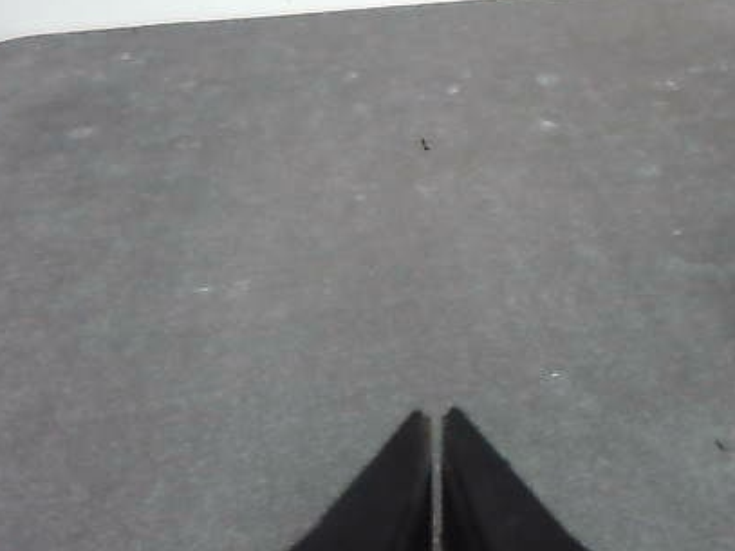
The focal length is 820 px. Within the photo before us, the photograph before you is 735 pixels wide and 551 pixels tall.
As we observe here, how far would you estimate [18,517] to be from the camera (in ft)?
0.906

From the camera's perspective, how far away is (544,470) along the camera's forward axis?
0.880ft

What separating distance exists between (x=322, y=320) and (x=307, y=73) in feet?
0.943

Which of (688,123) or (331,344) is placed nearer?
(331,344)

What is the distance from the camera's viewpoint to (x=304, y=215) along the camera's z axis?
0.417 metres

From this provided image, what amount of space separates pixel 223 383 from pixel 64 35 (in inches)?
18.81

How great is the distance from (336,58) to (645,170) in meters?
0.267

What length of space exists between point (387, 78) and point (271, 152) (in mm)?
124

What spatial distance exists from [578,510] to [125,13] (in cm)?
57.6

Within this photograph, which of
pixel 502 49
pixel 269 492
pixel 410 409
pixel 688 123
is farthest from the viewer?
pixel 502 49

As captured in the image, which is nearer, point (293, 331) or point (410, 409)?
point (410, 409)

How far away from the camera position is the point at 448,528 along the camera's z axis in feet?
0.351

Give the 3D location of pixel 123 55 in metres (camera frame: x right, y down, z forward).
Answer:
(-0.185, -0.168, 0.638)

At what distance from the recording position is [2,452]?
0.301m

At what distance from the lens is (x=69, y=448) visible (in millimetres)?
299

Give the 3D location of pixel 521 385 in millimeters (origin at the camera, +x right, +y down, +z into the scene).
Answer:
(57, 41, 301)

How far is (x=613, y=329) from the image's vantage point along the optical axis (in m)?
0.322

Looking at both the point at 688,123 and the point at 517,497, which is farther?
the point at 688,123

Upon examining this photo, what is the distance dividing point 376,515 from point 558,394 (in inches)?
8.55

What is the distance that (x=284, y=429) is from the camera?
0.970ft

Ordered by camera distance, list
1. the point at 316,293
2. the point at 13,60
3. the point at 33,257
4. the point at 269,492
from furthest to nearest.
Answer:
the point at 13,60 > the point at 33,257 > the point at 316,293 > the point at 269,492

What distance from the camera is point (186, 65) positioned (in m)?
0.609

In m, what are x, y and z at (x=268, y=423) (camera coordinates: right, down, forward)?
(-0.035, 0.053, 0.299)
